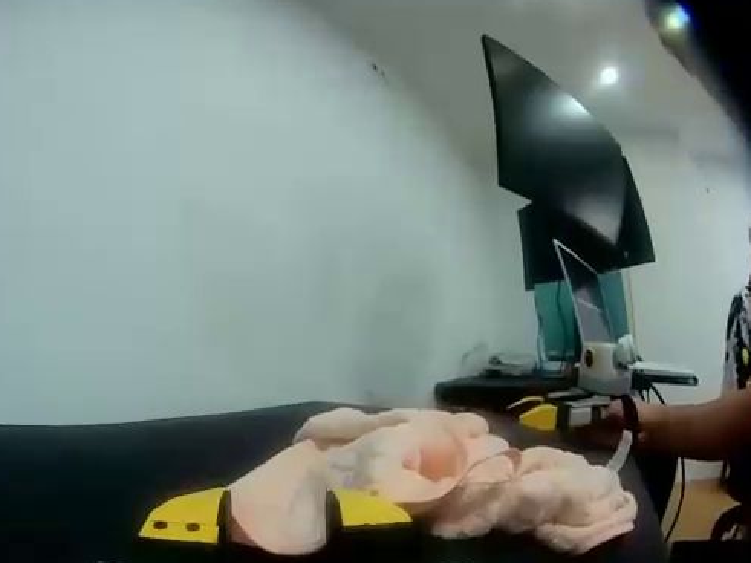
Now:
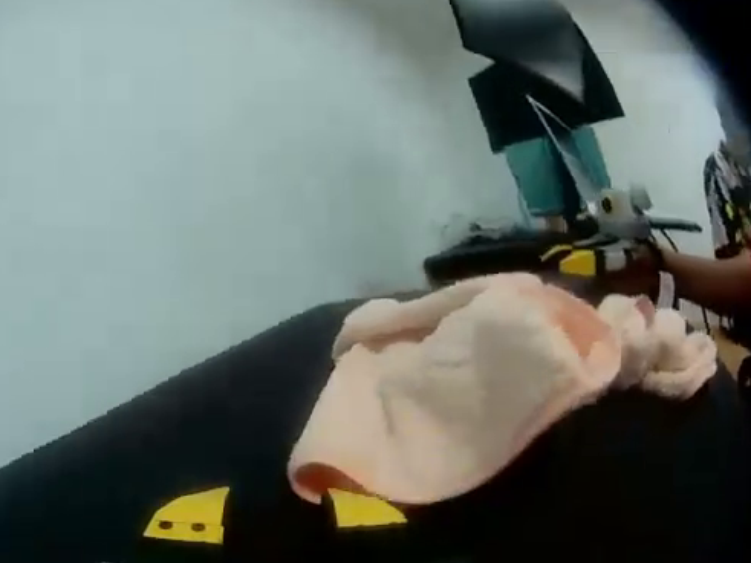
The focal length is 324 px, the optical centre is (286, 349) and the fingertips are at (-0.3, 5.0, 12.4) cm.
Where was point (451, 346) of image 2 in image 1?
[355, 453]
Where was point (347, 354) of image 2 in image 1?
[298, 444]
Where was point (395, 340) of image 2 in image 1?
[334, 443]
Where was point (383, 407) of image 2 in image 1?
[296, 490]
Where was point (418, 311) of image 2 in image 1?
[355, 424]
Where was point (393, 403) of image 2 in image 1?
[305, 485]
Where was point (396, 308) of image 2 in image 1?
[348, 418]
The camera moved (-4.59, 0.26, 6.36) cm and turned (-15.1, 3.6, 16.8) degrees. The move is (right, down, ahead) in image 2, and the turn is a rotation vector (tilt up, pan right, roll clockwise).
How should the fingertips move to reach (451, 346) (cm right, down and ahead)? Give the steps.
In image 1: (355, 453)
Lens distortion: too large to triangulate
Depth ≈ 15.5 cm
Right of the camera ≈ 8.7 cm
Down from the camera ≈ -0.2 cm
Offset = (right, down, depth) − fingertips = (8.7, -0.2, 15.5) − (-0.3, 5.0, 12.4) = (9.0, -5.2, 3.1) cm
Is that point where the fingertips would close? no
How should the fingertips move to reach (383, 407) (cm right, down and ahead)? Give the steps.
In image 1: (296, 490)
Lens distortion: small
With the camera's turn undone = (296, 490) rotated by (15.1, -3.6, -16.8) degrees = (301, 393)
Shift in x = 301 − 383 = -82 px
Pixels from centre = 301 − 286 = 15 px
Depth = (focal length × move right − pixels from centre × move ahead) / shift = (324 × (-4.59) − 15 × 6.36) / (-82) = (-1487.16 − 95.4) / (-82) = -1582.56 / (-82) = 19.3 cm
Right of the camera ≈ 6.0 cm
Down from the camera ≈ 3.6 cm
Offset = (right, down, depth) − fingertips = (6.0, 3.6, 19.3) − (-0.3, 5.0, 12.4) = (6.3, -1.4, 6.9) cm
Is that point where the fingertips would close? no
